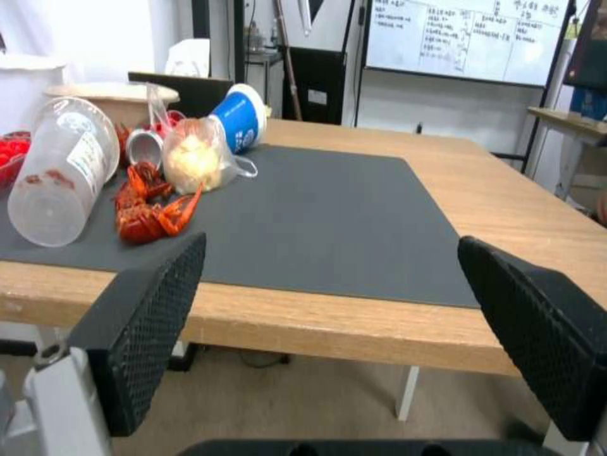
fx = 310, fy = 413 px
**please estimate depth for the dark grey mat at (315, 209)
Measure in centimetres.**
37.8 centimetres.

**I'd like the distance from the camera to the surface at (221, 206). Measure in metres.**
It's roughly 0.370 metres from the lens.

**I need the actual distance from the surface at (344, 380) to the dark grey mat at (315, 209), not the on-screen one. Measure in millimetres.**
~906 millimetres

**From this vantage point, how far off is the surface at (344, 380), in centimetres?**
Depth: 115.7 centimetres.

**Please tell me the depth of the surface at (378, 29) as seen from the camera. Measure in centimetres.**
It's roughly 231.8 centimetres from the lens.

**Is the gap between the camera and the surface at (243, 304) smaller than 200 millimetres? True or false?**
false

